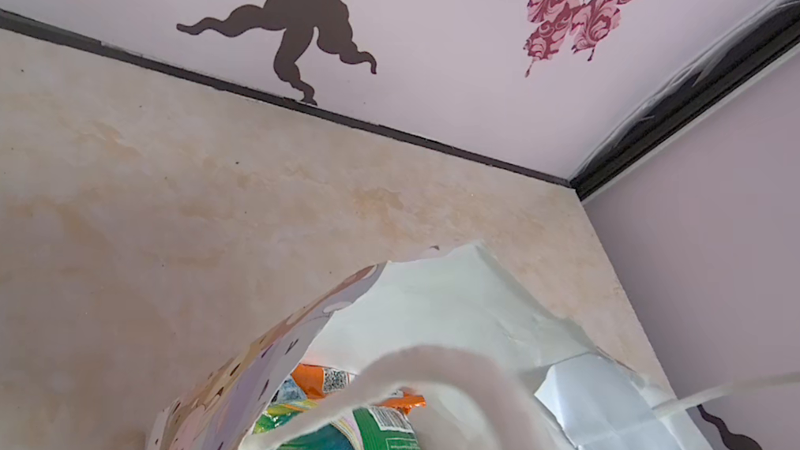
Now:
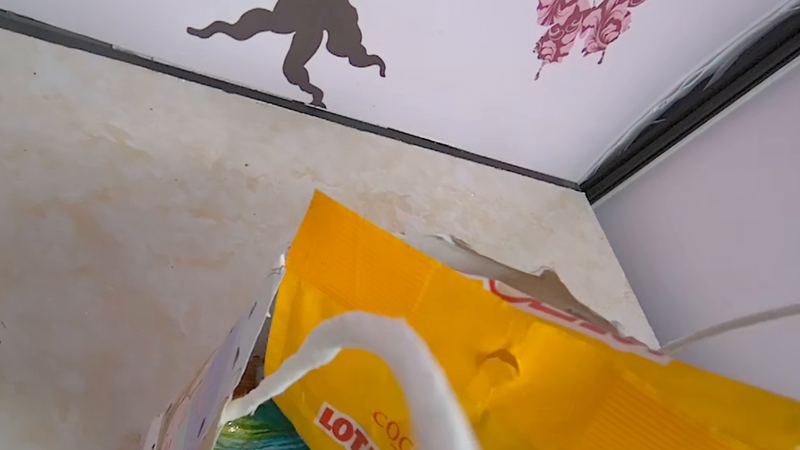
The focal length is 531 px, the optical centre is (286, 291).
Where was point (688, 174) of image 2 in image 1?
[676, 171]
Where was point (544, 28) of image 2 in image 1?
[534, 25]
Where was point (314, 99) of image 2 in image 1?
[305, 96]
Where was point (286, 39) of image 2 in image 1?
[276, 36]
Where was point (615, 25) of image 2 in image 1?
[605, 22]
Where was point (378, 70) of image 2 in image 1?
[369, 67]
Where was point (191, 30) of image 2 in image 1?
[181, 26]
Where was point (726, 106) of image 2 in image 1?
[714, 103]
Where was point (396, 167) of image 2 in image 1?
[387, 165]
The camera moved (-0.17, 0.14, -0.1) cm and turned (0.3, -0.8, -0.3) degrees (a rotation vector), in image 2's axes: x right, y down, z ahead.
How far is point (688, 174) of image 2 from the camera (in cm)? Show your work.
Same point in image 1: (676, 171)
Lens distortion: small, but non-square pixels can throw off triangulation
Estimated depth ~ 80.6 cm
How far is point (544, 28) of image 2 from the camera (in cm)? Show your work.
Same point in image 1: (534, 25)
Lens distortion: small, but non-square pixels can throw off triangulation
Estimated depth ~ 66.7 cm
